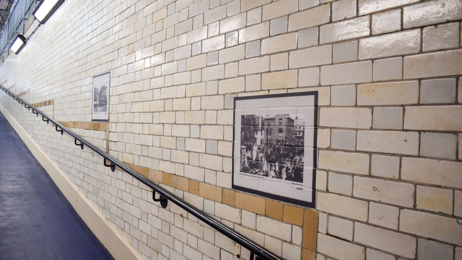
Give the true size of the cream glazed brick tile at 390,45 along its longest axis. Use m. 0.23 metres
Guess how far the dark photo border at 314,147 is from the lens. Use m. 1.22 metres
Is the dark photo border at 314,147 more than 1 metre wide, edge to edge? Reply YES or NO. NO
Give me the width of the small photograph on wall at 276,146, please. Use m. 0.50 metres
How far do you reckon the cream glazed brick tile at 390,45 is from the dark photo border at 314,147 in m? 0.49 metres
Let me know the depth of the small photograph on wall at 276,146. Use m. 1.35 metres
